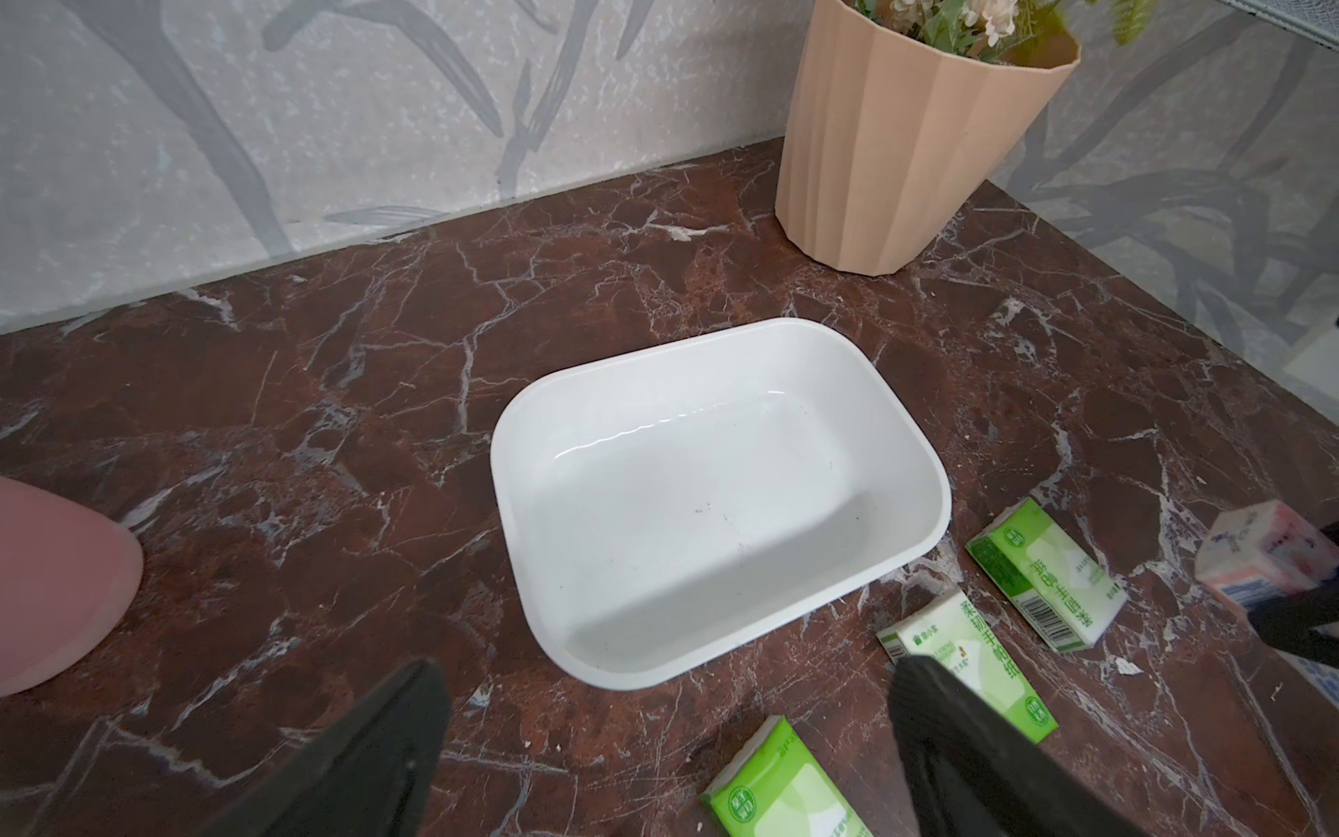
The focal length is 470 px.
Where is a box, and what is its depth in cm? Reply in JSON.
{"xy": [1067, 597], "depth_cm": 28.2}
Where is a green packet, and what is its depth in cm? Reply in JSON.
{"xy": [774, 794], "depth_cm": 21.4}
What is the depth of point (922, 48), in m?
0.30
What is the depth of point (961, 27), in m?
0.33
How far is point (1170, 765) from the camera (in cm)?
26.8
